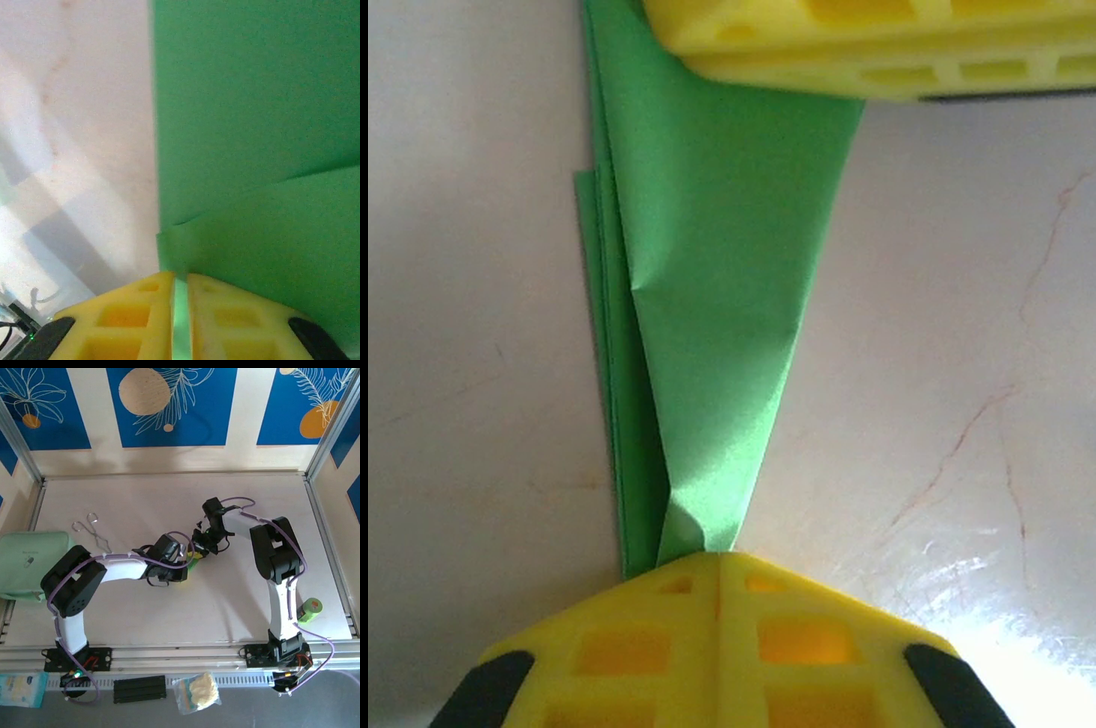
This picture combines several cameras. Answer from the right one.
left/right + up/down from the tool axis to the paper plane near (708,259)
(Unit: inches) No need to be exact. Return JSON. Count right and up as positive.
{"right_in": 0, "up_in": 2}
